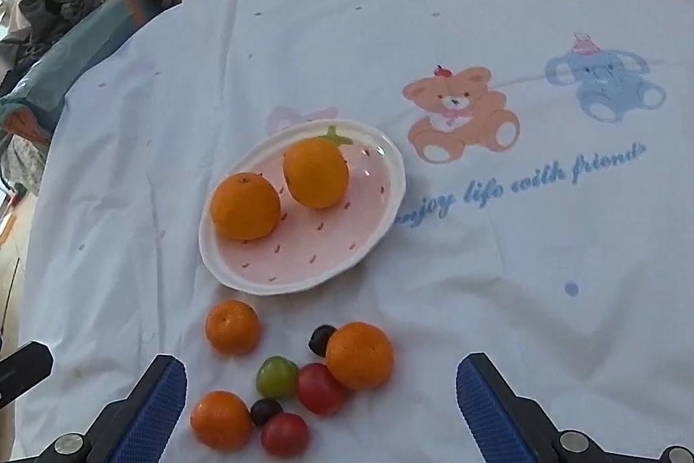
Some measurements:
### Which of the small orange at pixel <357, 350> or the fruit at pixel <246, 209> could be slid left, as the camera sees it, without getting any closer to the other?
The fruit

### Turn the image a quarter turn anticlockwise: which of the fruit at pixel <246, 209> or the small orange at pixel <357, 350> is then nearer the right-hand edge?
The small orange

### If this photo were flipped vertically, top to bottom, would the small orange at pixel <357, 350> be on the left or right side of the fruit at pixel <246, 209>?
Right

